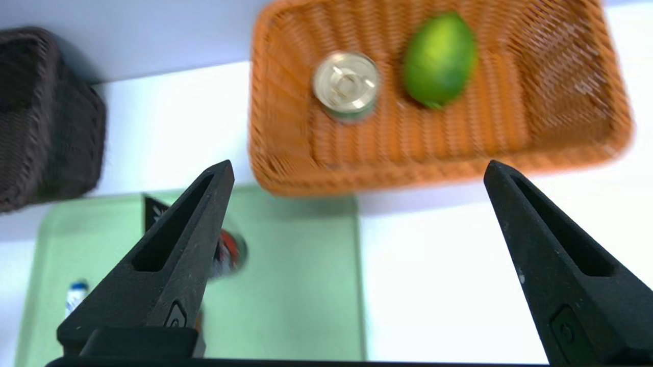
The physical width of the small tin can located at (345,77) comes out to 2.6 inches.
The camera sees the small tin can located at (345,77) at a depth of 13.0 inches.
